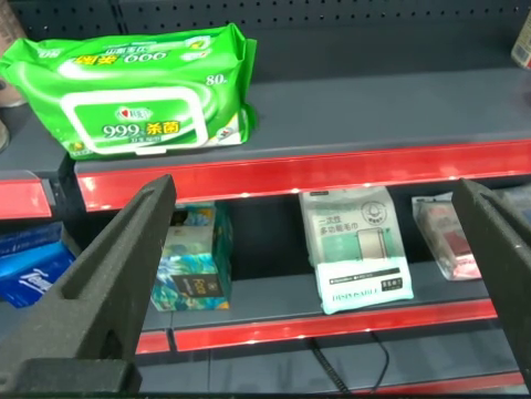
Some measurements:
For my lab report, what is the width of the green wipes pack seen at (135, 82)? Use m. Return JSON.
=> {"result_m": 0.108}
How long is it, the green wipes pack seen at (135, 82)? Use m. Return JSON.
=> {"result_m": 0.191}
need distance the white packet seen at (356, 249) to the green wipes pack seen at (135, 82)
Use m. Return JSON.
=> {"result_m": 0.501}
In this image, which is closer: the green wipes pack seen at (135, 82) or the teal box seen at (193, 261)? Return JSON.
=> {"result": "green wipes pack"}
